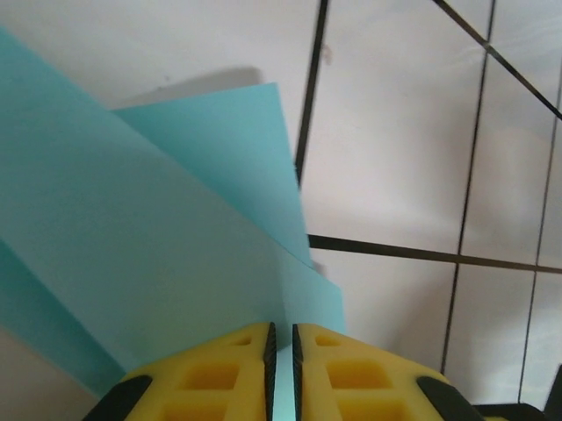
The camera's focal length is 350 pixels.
- Of the point at (514,66) and the point at (198,338), is the latter farther from the camera? Return JSON.
- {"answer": false}
- the depth at the point at (490,118)? Report lengths in inches. Return JSON.
- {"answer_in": 7}
- Find the depth of the point at (223,100). Report lengths in inches. Return JSON.
- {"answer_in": 3}
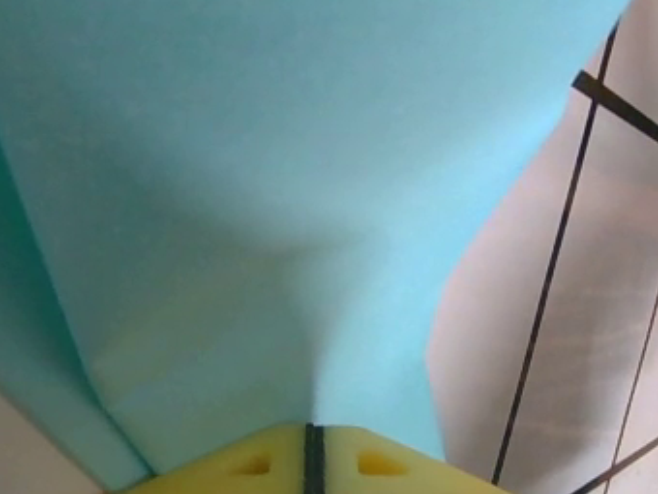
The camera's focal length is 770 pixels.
- Of the point at (60,93) and the point at (407,202), is the latter farther from the camera? Return JSON.
- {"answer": true}
- the depth at the point at (533,41)? Report lengths in inches. Return JSON.
- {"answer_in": 5}
- Find the depth of the point at (115,349). Report lengths in inches. Return JSON.
- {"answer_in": 3}
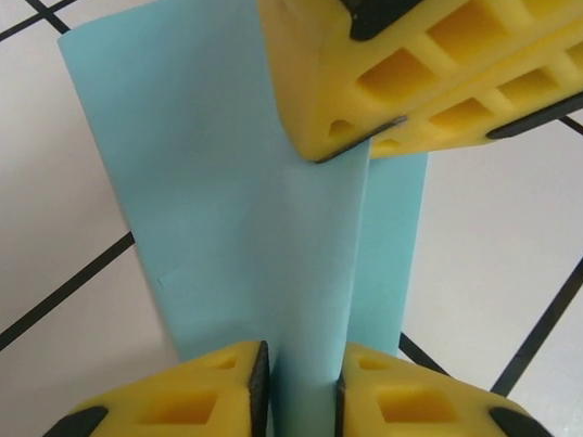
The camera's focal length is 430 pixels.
- Of the point at (394,126) and the point at (212,312), is the latter farther from the camera? Return JSON.
- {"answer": true}
- the depth at the point at (514,12)? Report lengths in inches. Return JSON.
- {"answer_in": 2}
- Find the depth of the point at (523,168). Report lengths in inches. Return JSON.
- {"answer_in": 5}
